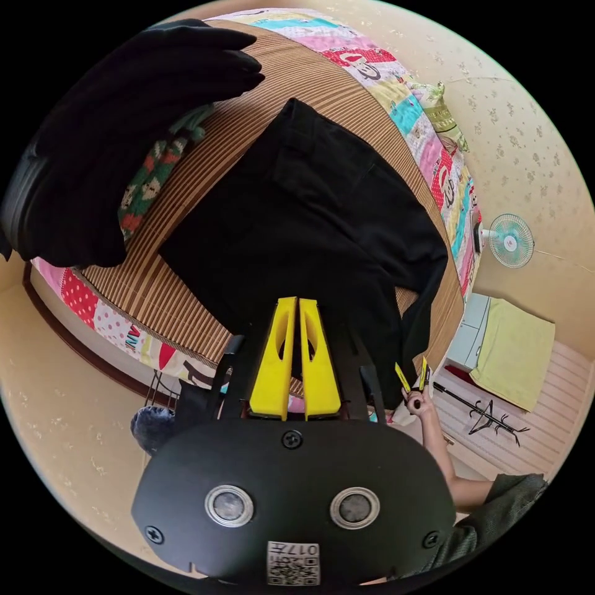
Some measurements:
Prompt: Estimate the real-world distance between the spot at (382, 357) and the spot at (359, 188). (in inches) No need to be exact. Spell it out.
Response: Nineteen inches.

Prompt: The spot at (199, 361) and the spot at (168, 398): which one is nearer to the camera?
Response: The spot at (199, 361).

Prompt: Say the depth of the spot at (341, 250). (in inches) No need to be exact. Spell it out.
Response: Thirteen inches.

